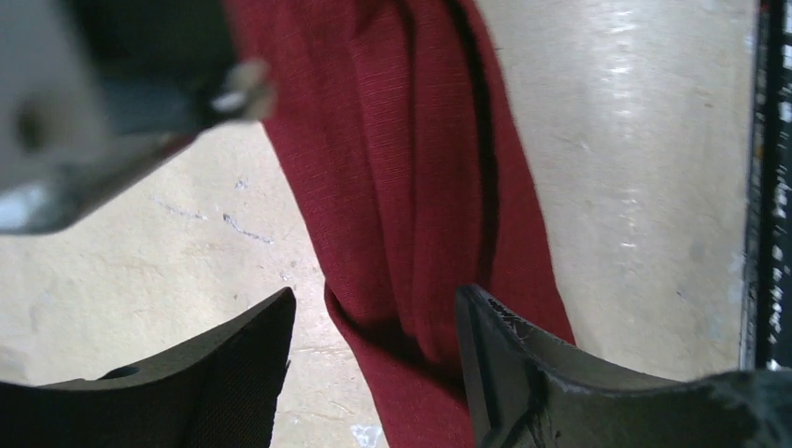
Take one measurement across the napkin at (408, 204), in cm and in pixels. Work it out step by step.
Real size: about 10.6 cm
Endpoints: (310, 236), (528, 167)
Size in the image = sqrt((528 - 310)^2 + (236 - 167)^2) = 229 px
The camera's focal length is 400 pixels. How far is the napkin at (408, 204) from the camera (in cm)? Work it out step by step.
Depth = focal length * real size / size in the image = 400 * 10.6 / 229 = 18.5 cm
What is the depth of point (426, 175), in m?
0.178
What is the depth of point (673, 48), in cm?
16.2
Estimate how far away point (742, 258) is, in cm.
17.1
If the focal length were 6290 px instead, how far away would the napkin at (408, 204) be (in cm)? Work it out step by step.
Depth = focal length * real size / size in the image = 6290 * 10.6 / 229 = 291.2 cm
